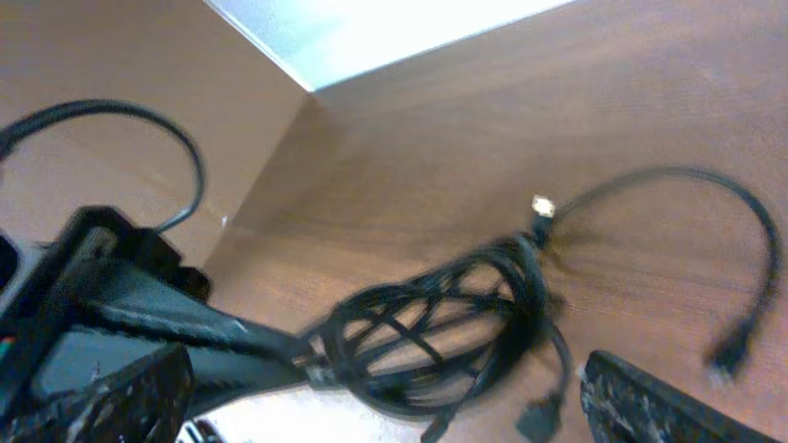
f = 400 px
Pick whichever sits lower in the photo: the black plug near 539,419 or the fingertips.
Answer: the black plug near 539,419
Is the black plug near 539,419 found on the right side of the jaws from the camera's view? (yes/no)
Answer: yes
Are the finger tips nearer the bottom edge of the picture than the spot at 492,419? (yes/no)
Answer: no
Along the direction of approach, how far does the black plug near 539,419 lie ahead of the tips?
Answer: 142 mm
